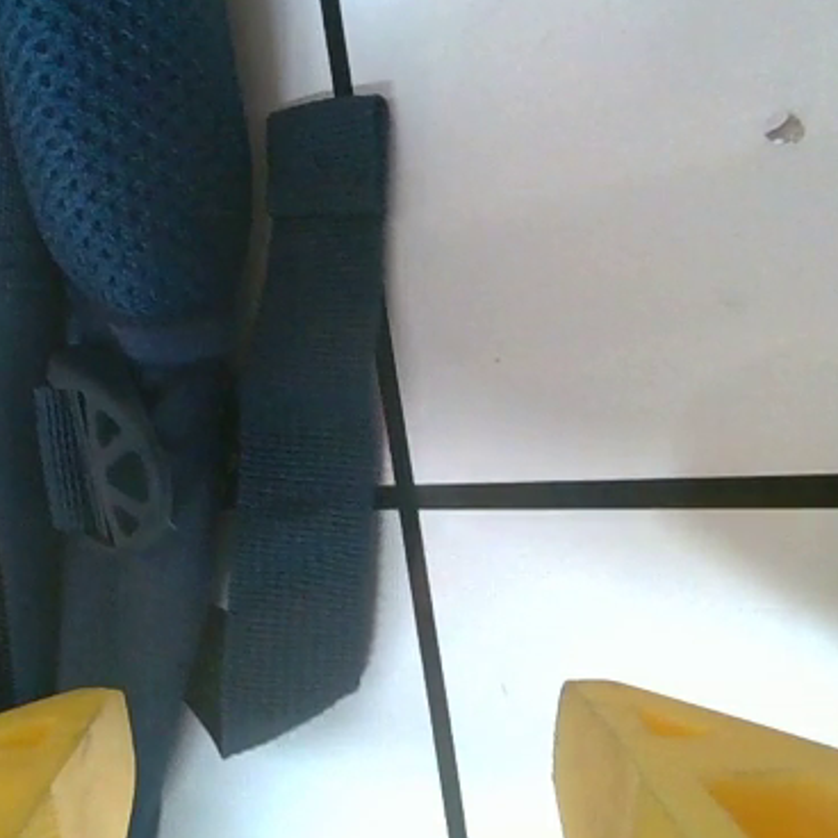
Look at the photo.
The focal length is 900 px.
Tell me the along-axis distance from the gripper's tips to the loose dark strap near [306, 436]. Approximately 5.9 cm.
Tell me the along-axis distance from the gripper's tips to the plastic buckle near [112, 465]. Approximately 5.5 cm.
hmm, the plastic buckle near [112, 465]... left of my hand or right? From what I can see, left.
